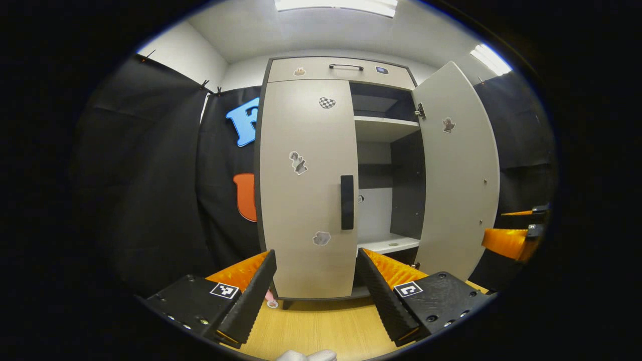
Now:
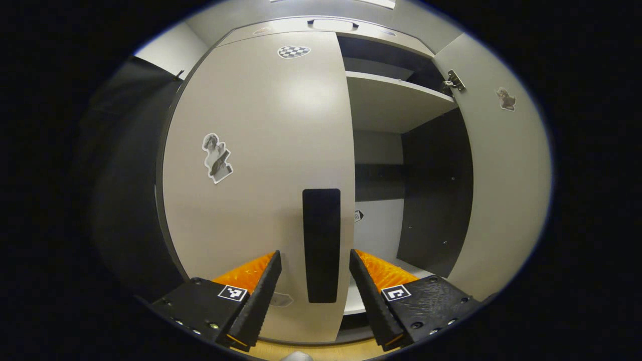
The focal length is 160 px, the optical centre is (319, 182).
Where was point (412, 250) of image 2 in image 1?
[400, 225]
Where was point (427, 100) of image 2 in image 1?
[401, 126]
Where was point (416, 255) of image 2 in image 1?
[403, 229]
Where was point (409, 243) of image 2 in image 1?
[397, 219]
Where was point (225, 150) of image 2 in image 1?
[303, 160]
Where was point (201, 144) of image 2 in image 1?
[288, 156]
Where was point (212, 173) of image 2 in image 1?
[296, 170]
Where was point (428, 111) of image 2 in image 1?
[404, 130]
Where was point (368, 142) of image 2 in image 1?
[367, 149]
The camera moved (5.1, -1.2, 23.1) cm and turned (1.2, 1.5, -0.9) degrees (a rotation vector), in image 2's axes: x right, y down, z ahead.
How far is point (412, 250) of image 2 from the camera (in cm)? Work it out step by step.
Same point in image 1: (400, 225)
Lens distortion: too large to triangulate
Estimated depth ≈ 37.8 cm
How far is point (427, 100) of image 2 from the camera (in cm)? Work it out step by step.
Same point in image 1: (401, 126)
Lens distortion: too large to triangulate
Estimated depth ≈ 21.7 cm
